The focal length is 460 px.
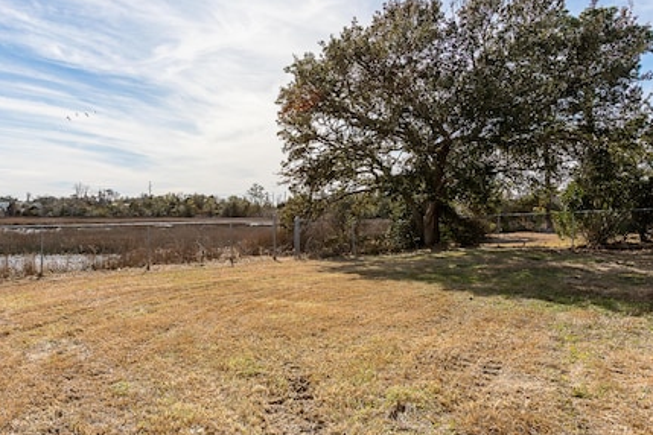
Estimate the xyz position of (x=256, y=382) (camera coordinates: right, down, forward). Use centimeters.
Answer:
(-61, 142, 387)

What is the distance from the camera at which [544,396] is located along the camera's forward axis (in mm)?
3808

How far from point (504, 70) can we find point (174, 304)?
11.5 meters

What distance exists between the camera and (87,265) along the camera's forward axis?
36.6 feet

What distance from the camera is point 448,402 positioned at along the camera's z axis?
11.8 ft

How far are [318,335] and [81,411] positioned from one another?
9.22 ft

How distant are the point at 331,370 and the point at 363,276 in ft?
21.0

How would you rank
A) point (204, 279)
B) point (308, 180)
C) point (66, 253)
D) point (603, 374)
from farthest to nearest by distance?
point (308, 180) > point (66, 253) > point (204, 279) > point (603, 374)

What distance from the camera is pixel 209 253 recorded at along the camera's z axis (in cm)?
1383

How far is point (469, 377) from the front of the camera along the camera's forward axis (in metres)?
4.15

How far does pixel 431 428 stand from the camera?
10.5ft

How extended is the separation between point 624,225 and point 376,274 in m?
10.4

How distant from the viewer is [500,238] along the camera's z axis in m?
21.7

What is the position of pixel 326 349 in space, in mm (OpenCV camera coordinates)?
(-17, 1393, 4866)

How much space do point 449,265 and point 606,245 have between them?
24.5 ft

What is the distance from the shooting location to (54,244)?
1424 cm

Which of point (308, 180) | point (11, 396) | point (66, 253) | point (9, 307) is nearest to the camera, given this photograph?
point (11, 396)

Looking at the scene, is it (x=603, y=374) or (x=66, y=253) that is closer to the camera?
(x=603, y=374)

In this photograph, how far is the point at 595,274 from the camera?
10.6 m

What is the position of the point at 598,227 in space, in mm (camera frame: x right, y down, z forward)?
(8894, 372, 16680)

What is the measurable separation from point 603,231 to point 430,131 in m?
6.74

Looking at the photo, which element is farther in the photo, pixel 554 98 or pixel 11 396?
pixel 554 98

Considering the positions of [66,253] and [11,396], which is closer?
[11,396]
